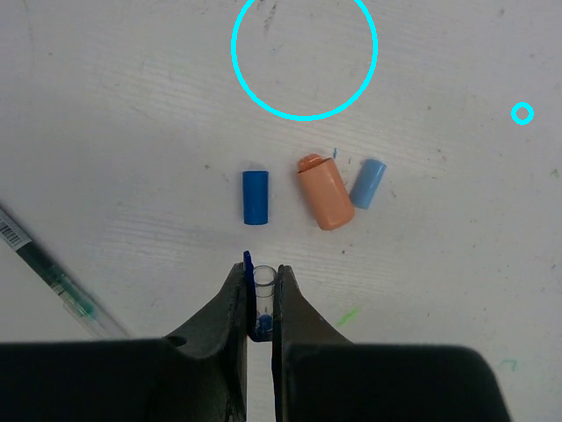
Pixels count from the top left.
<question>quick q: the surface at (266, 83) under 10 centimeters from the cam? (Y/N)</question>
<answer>N.</answer>
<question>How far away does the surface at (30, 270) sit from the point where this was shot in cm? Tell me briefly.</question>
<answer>Approximately 19.9 centimeters.</answer>
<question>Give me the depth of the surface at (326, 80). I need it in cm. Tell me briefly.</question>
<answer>About 20.2 centimeters from the camera.</answer>
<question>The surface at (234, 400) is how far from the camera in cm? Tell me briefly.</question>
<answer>8.4 centimeters or so.</answer>
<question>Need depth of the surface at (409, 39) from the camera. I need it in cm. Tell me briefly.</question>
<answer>The depth is 20.4 centimeters.</answer>
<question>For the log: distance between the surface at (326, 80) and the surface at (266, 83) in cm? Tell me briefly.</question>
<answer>I get 3.6 centimeters.</answer>
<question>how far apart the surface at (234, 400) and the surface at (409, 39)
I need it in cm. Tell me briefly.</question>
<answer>My estimate is 21.2 centimeters.</answer>
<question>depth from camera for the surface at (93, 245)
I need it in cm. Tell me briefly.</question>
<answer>The depth is 20.2 centimeters.</answer>
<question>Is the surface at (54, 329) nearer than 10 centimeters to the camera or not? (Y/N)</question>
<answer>N.</answer>
